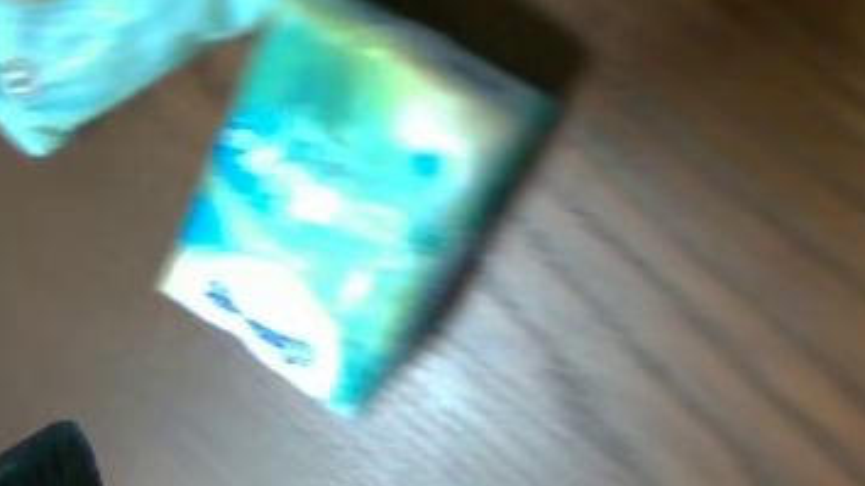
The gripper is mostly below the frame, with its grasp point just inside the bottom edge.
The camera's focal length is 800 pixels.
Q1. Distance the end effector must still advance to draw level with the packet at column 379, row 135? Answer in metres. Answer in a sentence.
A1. Along where the gripper points, the separation between its tips and the packet at column 379, row 135 is 0.061 metres.

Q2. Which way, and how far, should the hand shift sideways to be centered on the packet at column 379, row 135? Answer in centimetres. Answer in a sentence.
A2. Measured sideways from the fingers, the position of the packet at column 379, row 135 is 1.8 centimetres left.

